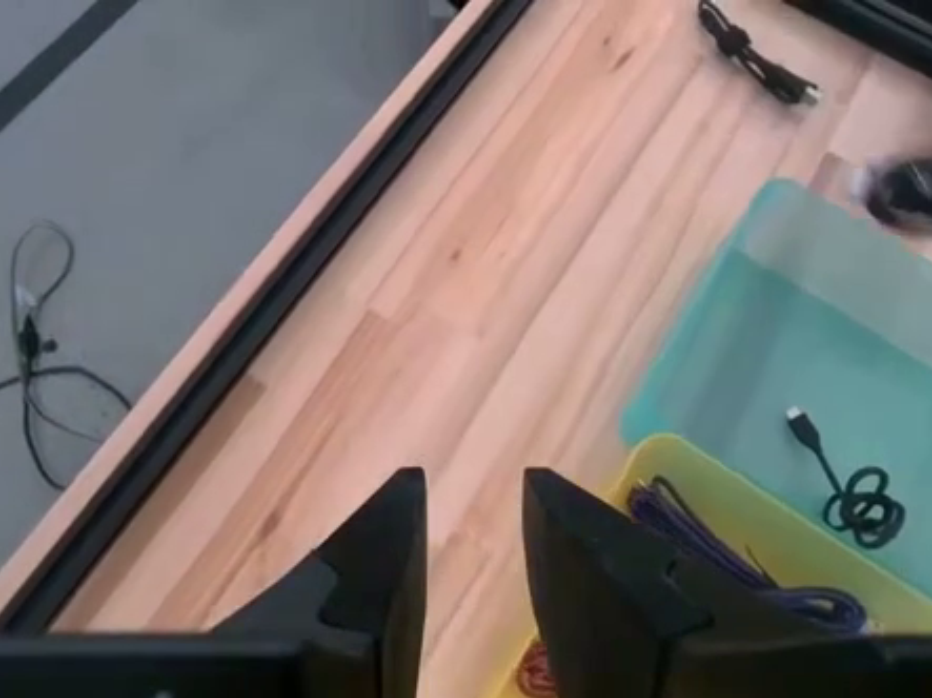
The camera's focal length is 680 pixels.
Where would you grab the yellow bin @ [756, 524], its right or left side, to pull it out toward the nearest side edge of the image? right
Would the yellow bin @ [756, 524] mostly fit inside a crop of the image's right half? yes
